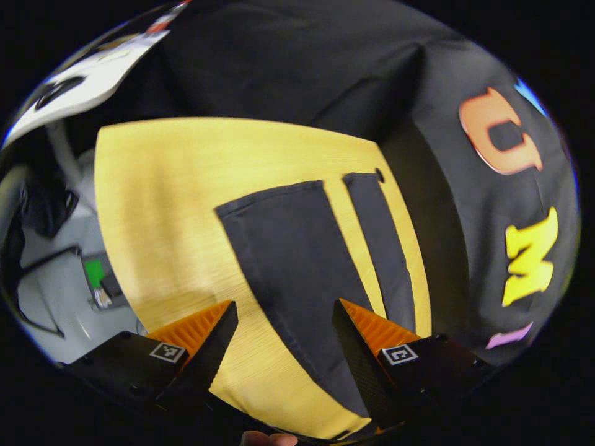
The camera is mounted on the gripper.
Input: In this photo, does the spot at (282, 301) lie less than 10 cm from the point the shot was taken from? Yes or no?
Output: no
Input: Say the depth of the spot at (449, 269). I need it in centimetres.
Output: 50.9 cm
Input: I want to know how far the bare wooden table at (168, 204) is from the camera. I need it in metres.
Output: 0.174 m
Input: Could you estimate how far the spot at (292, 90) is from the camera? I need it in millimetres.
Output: 540 mm
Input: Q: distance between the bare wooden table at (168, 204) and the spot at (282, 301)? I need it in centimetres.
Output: 18.0 cm
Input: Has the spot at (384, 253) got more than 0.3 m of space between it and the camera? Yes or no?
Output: yes
